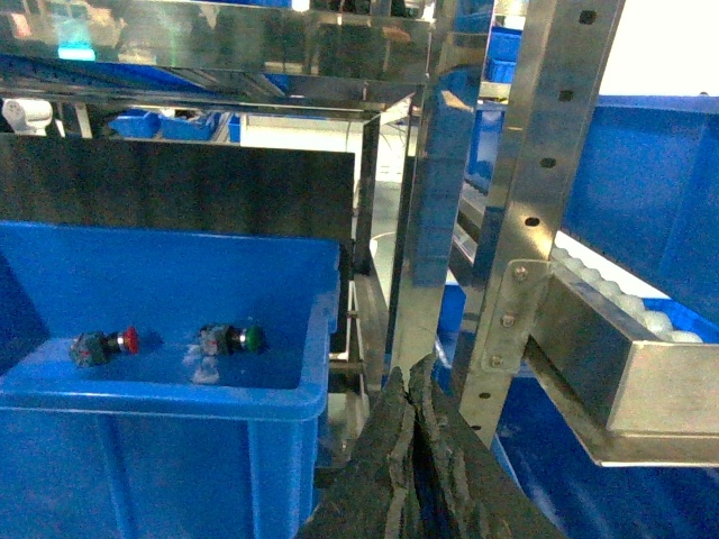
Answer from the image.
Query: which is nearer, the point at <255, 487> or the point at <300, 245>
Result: The point at <255, 487>.
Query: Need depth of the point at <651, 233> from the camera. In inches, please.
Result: 17.5 inches.
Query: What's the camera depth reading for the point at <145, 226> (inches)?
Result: 23.7 inches.
